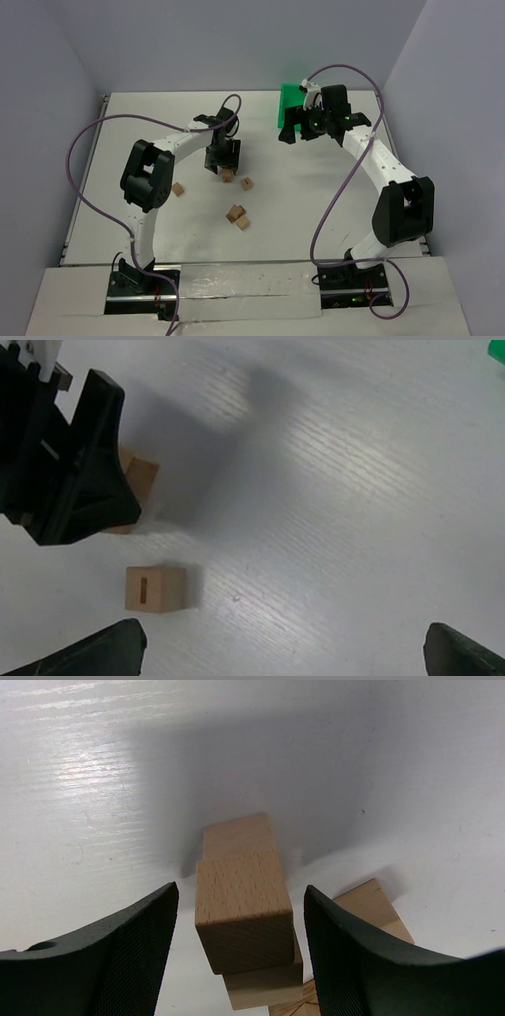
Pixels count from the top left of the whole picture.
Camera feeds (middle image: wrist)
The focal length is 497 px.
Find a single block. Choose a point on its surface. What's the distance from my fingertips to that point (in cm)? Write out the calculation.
Where the fingertips would meet: at (282, 632), depth ≈ 14.9 cm
Single block: at (155, 586), depth ≈ 33.5 cm
Forward = object depth − fingertip depth = 33.5 − 14.9 = 18.6 cm
Right of the fingertips ≈ -9.2 cm
Down from the fingertips ≈ -0.9 cm
Distance = √(forward² + right² + down²) = √(18.6² + (-9.2)² + (-0.9)²) = 20.8 cm
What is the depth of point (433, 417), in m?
0.302
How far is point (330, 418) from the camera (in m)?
0.324
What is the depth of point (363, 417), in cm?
31.7
